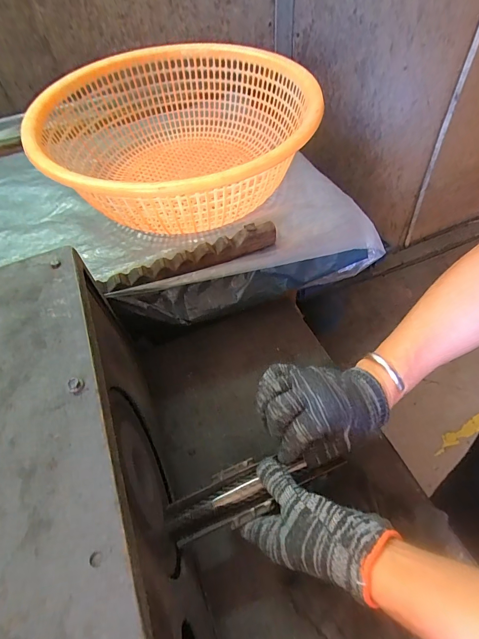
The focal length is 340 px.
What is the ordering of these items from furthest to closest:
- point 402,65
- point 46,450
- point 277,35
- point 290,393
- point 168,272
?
point 402,65
point 277,35
point 168,272
point 290,393
point 46,450

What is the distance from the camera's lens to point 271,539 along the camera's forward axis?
0.985 ft

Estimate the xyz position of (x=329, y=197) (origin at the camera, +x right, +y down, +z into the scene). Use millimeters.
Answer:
(142, -194, 540)

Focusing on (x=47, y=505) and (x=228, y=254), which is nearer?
(x=47, y=505)

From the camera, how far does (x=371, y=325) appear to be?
1425 millimetres

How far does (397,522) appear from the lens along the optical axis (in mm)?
361

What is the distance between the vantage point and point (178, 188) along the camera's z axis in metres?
0.37

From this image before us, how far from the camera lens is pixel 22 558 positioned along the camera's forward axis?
0.19 meters

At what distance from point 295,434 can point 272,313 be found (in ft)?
0.91

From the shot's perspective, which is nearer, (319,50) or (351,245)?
(351,245)

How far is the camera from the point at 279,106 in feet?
1.85

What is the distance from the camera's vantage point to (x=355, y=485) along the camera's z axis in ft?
1.28

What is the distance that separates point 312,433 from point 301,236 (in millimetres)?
283

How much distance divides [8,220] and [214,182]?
37.0cm

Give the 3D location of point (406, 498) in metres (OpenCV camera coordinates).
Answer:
(0.188, 0.202, 0.385)

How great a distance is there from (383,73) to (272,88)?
604 millimetres

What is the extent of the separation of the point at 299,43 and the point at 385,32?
0.27m

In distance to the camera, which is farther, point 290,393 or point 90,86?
point 90,86

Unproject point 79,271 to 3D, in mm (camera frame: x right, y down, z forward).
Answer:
(-159, -47, 340)

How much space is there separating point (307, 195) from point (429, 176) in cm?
108.2

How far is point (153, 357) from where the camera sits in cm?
52.5

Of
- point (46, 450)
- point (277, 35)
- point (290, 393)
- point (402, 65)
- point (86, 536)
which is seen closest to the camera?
point (86, 536)

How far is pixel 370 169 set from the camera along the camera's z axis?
1.19 meters
